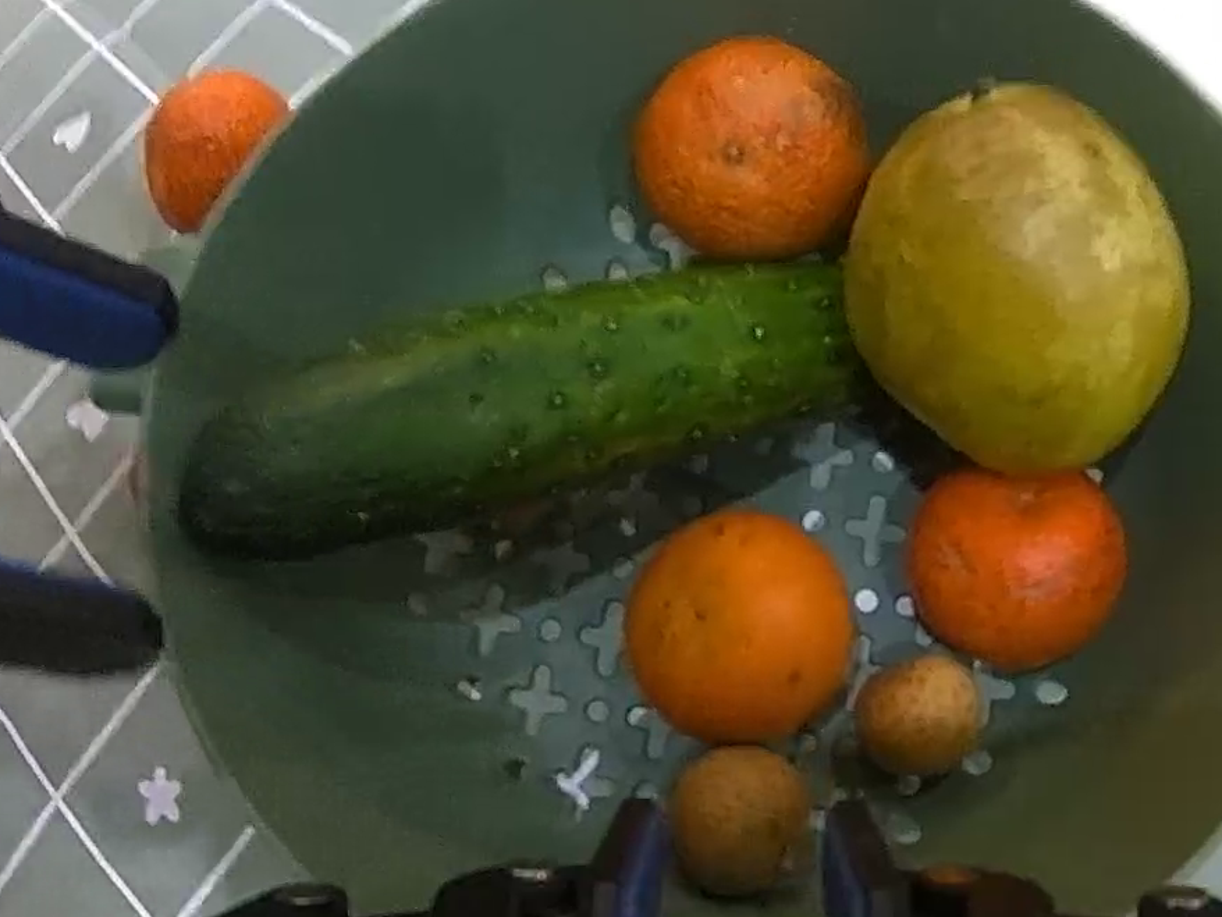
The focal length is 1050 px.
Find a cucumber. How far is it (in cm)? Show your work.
Location: (476, 409)
Edges: (486, 306), (536, 497)
Apparent size = √((536 − 486)² + (497 − 306)²) = 197 px
Actual size ≈ 3.3 cm
Depth = focal length × actual size / apparent size = 1050 × 3.3 / 197 = 17.6 cm
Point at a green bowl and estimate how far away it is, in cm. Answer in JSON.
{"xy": [422, 711], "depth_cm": 20.1}
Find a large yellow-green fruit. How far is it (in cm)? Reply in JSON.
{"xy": [1018, 284], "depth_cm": 15.3}
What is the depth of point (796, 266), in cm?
19.9
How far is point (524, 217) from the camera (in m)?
0.22
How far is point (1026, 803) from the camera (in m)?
0.18
